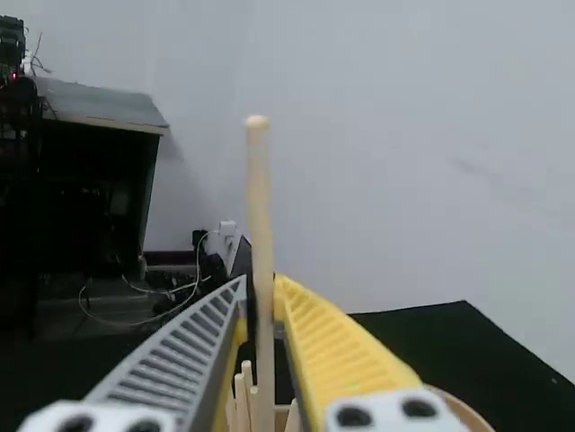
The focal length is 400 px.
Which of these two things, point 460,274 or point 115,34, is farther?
point 115,34

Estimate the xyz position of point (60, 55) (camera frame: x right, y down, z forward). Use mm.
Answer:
(-804, -572, 1448)

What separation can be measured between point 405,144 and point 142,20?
1.105m

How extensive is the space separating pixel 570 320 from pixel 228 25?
1.369 metres

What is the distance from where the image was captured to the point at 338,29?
1056mm

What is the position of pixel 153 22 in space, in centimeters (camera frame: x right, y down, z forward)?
(-47.6, -69.2, 145.6)

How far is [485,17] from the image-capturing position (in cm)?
73.9

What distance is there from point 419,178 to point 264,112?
65.5 cm

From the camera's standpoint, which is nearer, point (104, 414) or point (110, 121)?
point (104, 414)

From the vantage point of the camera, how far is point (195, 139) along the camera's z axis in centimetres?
158.6

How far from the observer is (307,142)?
1136 mm

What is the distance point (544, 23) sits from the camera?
0.656 meters

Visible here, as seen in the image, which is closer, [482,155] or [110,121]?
[482,155]

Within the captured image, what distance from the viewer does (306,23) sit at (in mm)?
1161

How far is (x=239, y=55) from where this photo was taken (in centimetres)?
152.1

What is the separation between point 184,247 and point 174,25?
85.2cm

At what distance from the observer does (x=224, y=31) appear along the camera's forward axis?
1485 millimetres
